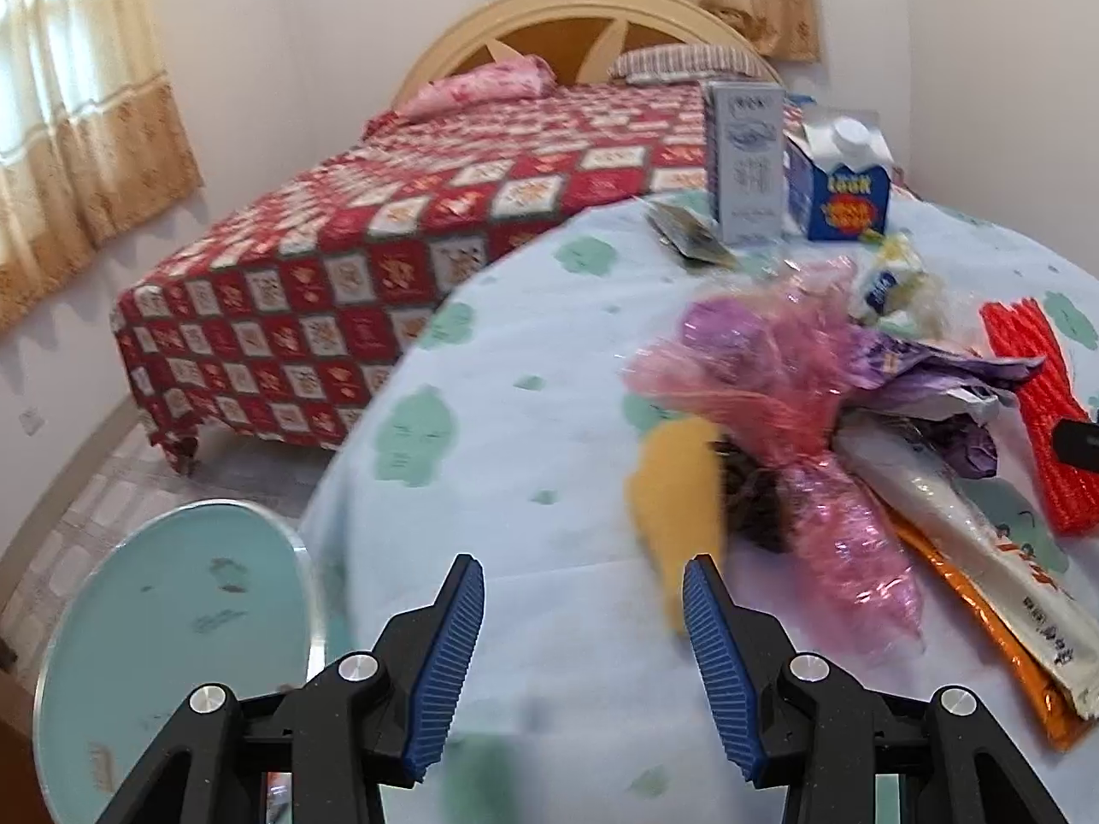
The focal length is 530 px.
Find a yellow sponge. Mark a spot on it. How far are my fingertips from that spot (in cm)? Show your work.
Where the fingertips would meet: pixel (581, 576), depth ≈ 13.1 cm
Yellow sponge: pixel (673, 491), depth ≈ 16.7 cm
Forward = object depth − fingertip depth = 16.7 − 13.1 = 3.6 cm
Right of the fingertips ≈ 3.0 cm
Down from the fingertips ≈ -1.8 cm
Total distance = √(forward² + right² + down²) = √(3.6² + 3.0² + (-1.8)²) = 5.0 cm
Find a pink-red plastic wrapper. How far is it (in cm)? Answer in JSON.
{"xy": [759, 364], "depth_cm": 15.3}
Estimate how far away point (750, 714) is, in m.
0.069
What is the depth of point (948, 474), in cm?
15.9
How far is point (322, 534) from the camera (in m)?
0.243
